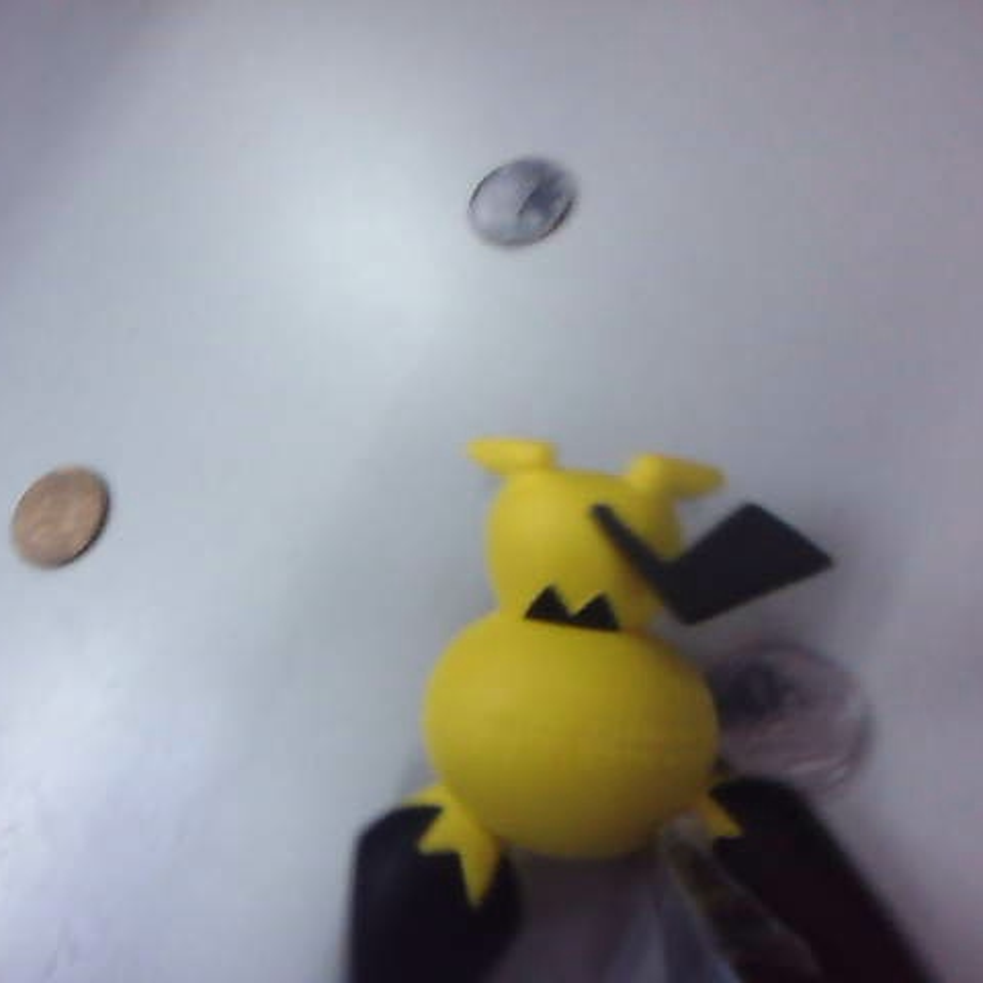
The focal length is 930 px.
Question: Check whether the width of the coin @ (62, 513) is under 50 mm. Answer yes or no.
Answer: yes

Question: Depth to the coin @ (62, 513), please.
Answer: about 176 mm

